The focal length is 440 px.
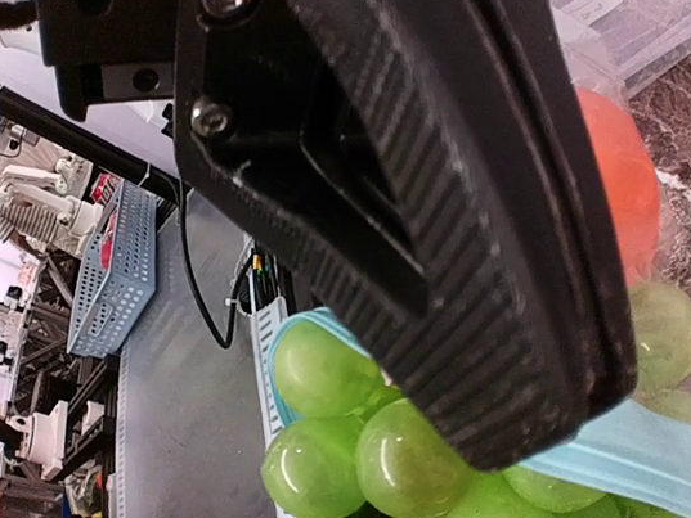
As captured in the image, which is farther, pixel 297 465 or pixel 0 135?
pixel 0 135

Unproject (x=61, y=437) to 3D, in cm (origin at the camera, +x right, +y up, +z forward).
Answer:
(-57.7, -36.3, 71.6)

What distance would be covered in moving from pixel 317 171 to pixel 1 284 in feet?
12.513

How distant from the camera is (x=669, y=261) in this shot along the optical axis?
0.575ft

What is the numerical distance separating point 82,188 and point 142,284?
70.7 cm

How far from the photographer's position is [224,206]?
0.069 meters

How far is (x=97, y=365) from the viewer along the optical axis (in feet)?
2.196

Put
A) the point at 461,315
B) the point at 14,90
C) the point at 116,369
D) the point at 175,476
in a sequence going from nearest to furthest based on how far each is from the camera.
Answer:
the point at 461,315, the point at 175,476, the point at 14,90, the point at 116,369

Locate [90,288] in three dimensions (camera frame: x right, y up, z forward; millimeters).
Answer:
(-503, -60, 772)

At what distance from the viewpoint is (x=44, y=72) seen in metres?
0.487

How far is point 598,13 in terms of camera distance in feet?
0.809

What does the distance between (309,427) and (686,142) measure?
237 mm

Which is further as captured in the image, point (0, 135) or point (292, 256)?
point (0, 135)

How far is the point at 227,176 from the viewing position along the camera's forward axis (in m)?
0.065

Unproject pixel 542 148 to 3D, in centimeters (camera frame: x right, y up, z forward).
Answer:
(1.6, 0.9, 3.2)

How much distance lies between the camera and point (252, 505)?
31.4 cm

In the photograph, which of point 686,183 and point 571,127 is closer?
point 571,127

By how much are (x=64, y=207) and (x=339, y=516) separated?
4.246 feet

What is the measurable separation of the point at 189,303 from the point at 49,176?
811 mm

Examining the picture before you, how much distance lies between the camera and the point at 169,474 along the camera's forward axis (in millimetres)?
423

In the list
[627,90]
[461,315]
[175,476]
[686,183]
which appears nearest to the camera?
[461,315]

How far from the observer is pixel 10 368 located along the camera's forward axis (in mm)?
2549

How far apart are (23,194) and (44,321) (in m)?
2.378
